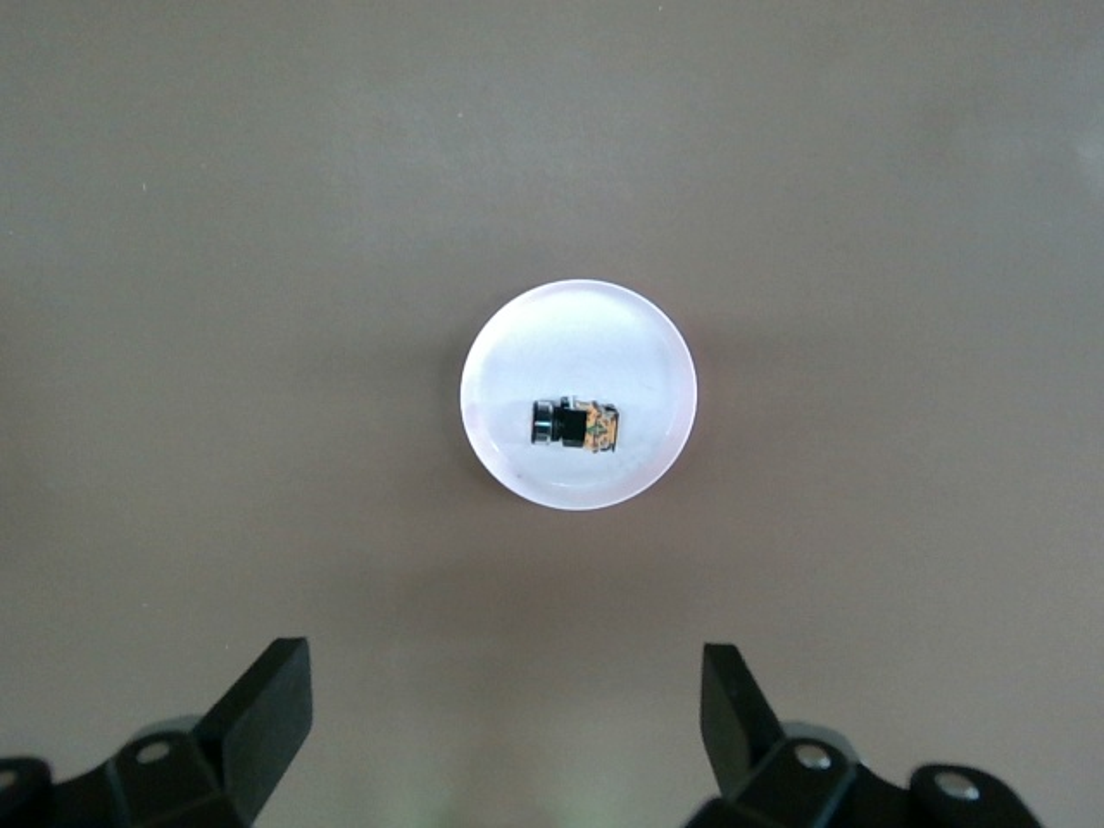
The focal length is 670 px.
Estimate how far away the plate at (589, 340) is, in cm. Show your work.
Actual size ~ 18.6 cm
Edges: (461, 395), (696, 395)
Size in the image = 696 - 461 = 235 px
Depth = focal length * actual size / size in the image = 670 * 18.6 / 235 = 53.0 cm
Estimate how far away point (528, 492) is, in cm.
54.5
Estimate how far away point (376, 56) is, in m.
0.474
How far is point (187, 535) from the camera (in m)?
0.565
